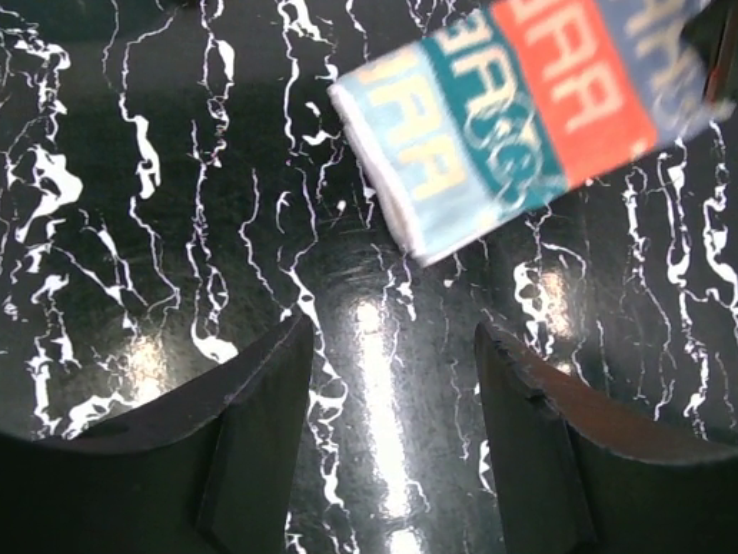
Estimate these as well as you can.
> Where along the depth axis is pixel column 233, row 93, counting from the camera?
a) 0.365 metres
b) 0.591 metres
a) 0.365 metres
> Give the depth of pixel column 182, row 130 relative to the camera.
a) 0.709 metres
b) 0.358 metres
b) 0.358 metres
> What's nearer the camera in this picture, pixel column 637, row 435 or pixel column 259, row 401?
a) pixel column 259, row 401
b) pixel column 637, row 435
b) pixel column 637, row 435
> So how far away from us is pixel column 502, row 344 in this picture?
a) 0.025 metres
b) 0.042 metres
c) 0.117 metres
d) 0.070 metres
c) 0.117 metres
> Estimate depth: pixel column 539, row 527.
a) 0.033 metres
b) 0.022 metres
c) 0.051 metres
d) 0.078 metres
d) 0.078 metres
